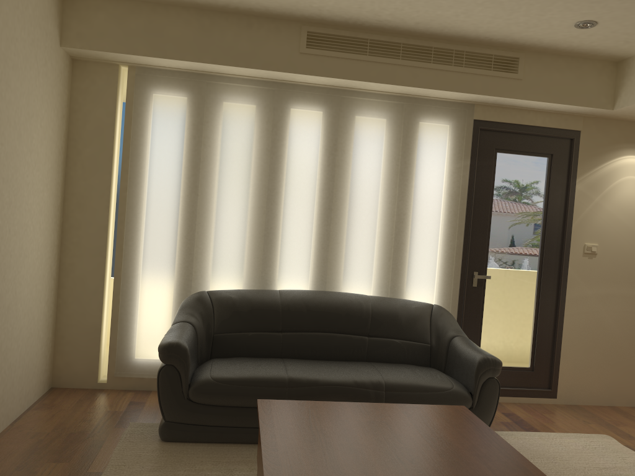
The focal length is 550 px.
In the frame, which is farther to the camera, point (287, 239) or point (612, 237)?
point (612, 237)

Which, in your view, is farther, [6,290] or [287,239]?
[287,239]

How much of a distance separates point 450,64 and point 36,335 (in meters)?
3.87

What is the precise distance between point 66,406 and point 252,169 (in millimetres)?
2255

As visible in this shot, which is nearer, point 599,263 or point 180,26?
point 180,26

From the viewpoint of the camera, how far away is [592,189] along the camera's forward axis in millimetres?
4939

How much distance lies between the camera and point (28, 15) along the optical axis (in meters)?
3.41

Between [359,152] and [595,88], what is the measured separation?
6.66ft

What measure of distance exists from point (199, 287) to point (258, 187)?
946mm

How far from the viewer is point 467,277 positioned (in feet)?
15.9

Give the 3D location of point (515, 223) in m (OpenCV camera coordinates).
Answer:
(1.77, -0.13, 4.91)

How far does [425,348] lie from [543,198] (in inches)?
71.4

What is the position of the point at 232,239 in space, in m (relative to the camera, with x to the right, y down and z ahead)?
(-0.69, 0.01, 4.50)

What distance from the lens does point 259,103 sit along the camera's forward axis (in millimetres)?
4489

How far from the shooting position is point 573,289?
4949 millimetres

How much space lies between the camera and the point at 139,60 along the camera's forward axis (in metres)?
4.21

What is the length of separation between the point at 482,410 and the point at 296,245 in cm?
190

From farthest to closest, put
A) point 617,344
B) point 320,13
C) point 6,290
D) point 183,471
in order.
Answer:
point 617,344 > point 320,13 > point 6,290 > point 183,471

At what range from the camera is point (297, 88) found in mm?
4528

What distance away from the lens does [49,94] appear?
3.86m

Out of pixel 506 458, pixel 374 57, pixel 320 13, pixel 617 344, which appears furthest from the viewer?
pixel 617 344

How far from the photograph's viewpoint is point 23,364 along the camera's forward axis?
3.74 meters

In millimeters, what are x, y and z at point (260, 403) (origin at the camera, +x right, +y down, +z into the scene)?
(-307, 883, 2939)
